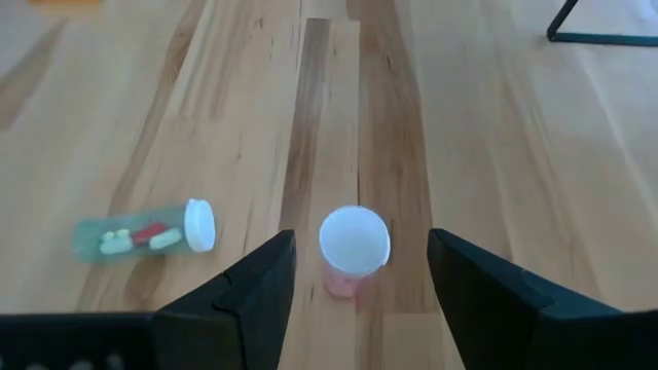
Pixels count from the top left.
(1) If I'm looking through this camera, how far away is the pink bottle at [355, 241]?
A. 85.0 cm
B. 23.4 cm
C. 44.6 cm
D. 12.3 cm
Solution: D
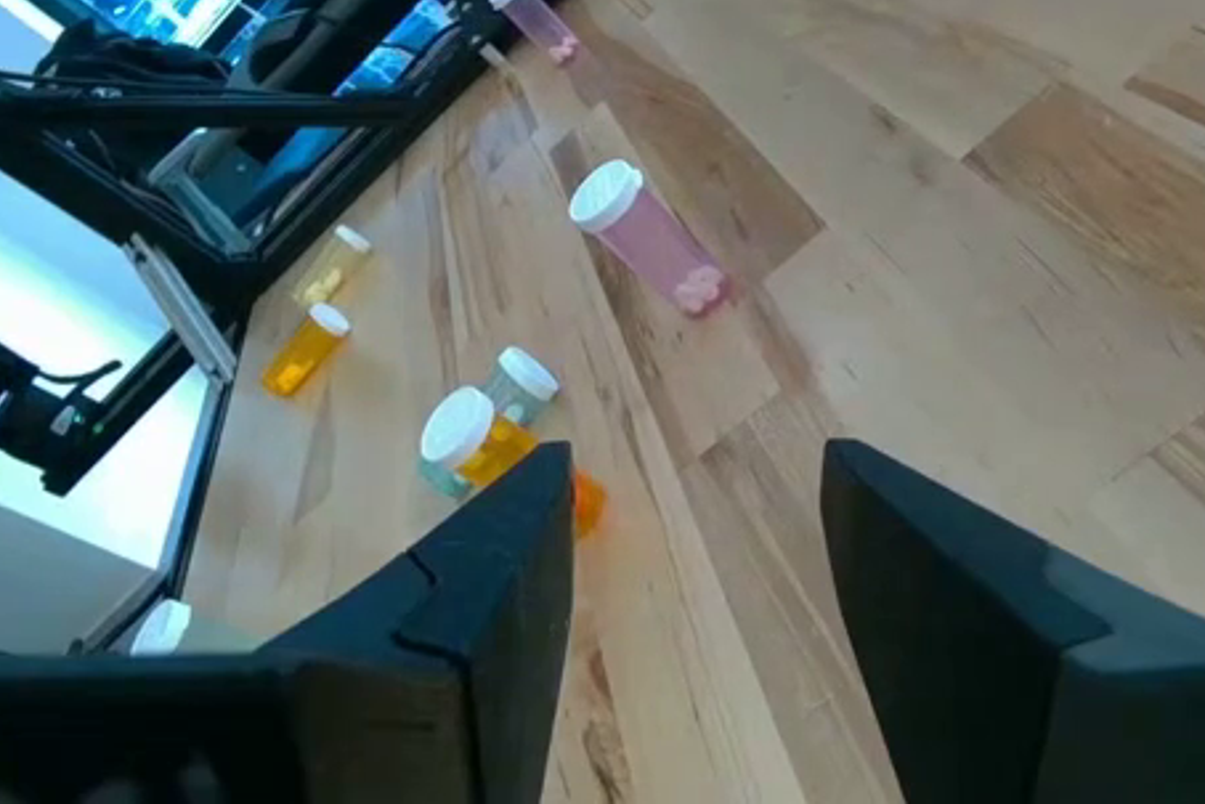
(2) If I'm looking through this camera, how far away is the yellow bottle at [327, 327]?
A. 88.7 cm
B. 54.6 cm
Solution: B
